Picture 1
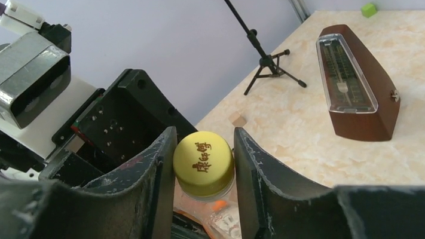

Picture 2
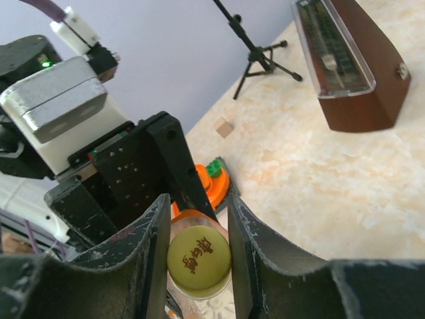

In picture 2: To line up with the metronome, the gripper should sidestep right.
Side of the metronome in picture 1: right.
